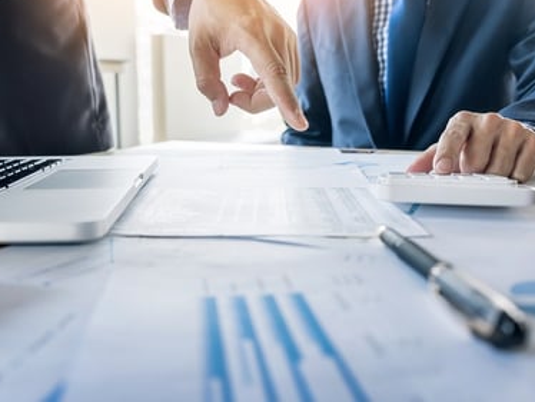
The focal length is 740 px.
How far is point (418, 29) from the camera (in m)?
1.14
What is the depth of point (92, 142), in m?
0.94
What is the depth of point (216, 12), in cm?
75.7
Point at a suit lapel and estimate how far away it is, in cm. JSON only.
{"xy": [361, 50], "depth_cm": 121.4}
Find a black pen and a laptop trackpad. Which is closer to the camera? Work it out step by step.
Black pen: at (464, 293), depth ≈ 37.1 cm
Laptop trackpad: at (86, 179), depth ≈ 58.7 cm
Comparison: 37.1 < 58.7
Closer: black pen
